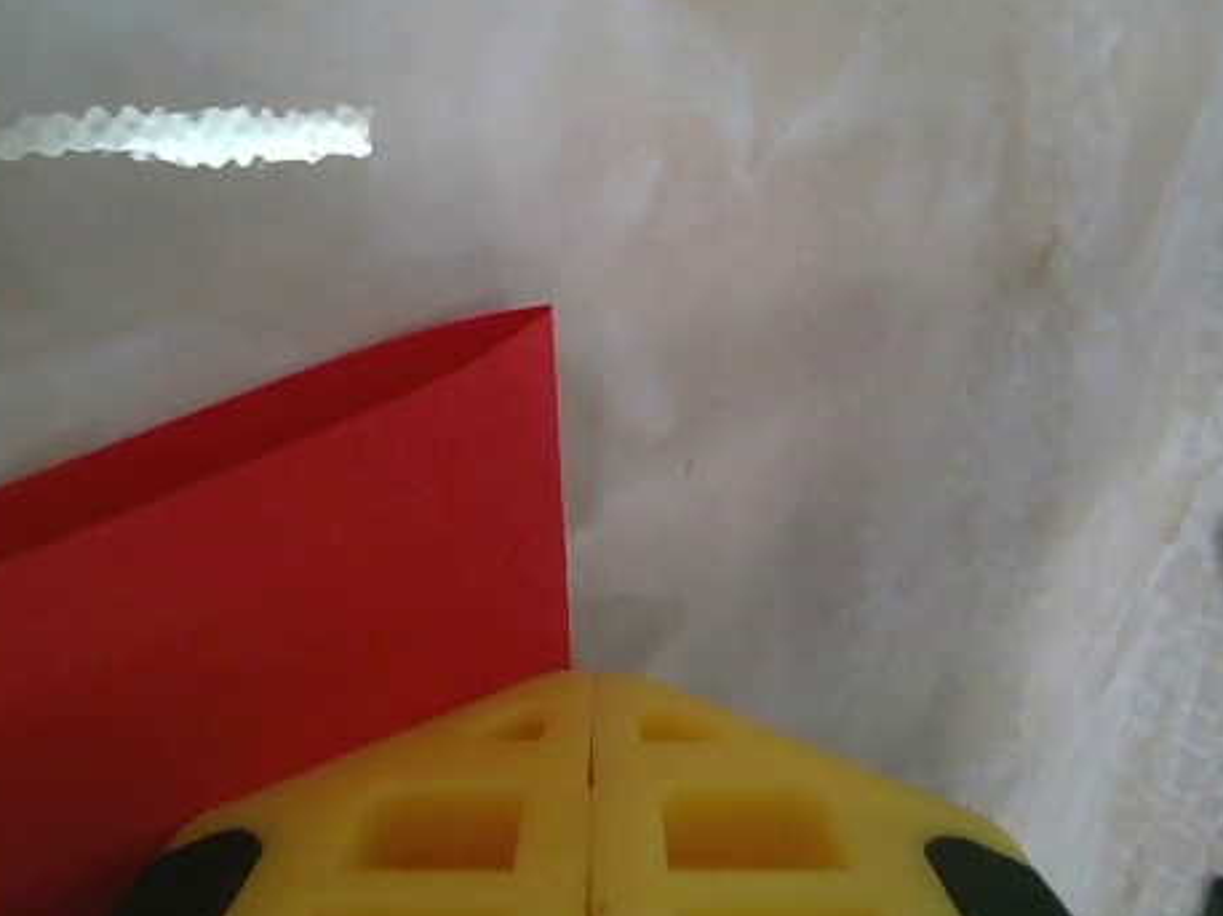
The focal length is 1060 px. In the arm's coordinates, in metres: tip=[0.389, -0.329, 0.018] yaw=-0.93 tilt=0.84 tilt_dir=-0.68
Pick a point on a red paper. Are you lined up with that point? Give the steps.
Red paper: pixel (6, 690)
Spot straight below the gripper: (572, 710)
Gap right in the picture: about -0.046 m
Gap up in the picture: about 0.024 m
Picture right, in the arm's axes = (cos(yaw), sin(yaw)) = (cos(-0.93), sin(-0.93)) = (0.598, -0.802)
Picture up, in the arm's axes = (-sin(yaw), cos(yaw)) = (0.802, 0.598)
Move = gap right * picture right + gap up * picture up = -0.046 * (0.598, -0.802) + 0.024 * (0.802, 0.598) = (-0.008, 0.051) m
New position = tip + move = (0.389, -0.329) + (-0.008, 0.051) = (0.381, -0.278) m
Length of the move = sqrt((-0.008)^2 + 0.051^2) = 0.052 m
Lined up (within 0.02 m)? 0.052 >= 0.02, so no
